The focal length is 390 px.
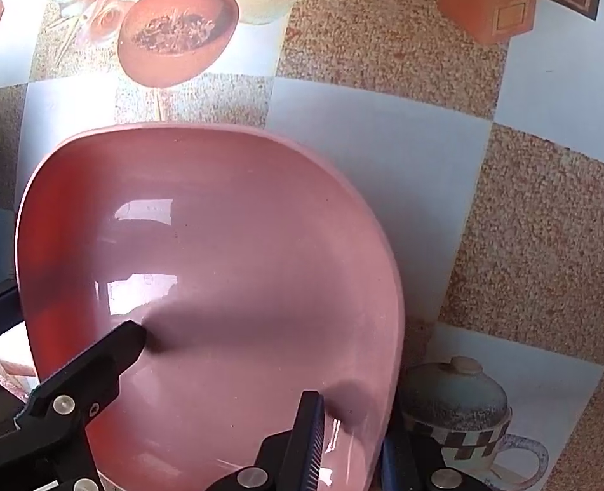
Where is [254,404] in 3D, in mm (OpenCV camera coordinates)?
(-19, 60, 142)

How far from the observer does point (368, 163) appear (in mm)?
129

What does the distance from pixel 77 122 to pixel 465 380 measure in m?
0.20

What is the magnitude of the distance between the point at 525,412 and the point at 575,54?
0.14 meters

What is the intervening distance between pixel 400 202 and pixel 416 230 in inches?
0.42

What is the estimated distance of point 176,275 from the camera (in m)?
0.14

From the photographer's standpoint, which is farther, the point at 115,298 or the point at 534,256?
the point at 115,298

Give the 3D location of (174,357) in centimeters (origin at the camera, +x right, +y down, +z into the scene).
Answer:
(-5.4, 4.5, 15.1)

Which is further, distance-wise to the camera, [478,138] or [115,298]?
[115,298]

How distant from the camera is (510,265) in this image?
12.0cm

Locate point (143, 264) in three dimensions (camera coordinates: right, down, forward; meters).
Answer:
(-0.062, 0.006, 0.145)

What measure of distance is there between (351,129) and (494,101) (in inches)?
1.92

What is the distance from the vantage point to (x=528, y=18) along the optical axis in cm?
10.1

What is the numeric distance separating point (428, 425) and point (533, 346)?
2.00 inches

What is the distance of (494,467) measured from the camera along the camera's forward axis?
0.14 m

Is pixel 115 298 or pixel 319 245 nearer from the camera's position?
pixel 319 245

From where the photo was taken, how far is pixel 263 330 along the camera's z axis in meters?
0.13

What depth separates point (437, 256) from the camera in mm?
128

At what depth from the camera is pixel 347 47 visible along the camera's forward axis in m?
0.12

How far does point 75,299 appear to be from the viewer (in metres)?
0.15

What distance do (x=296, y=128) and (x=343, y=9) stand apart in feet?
0.15
